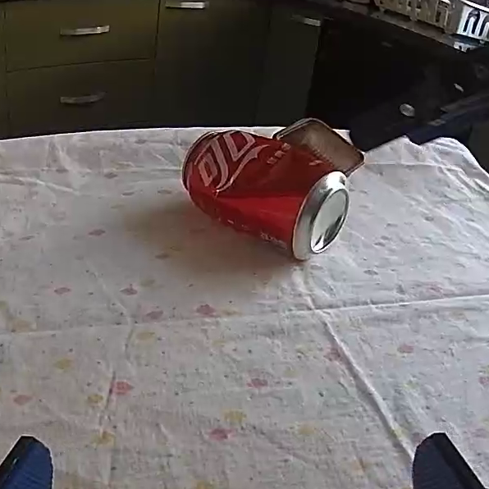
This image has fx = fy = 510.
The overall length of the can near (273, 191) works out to 0.120 metres.
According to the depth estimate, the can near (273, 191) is 0.327 metres from the camera.
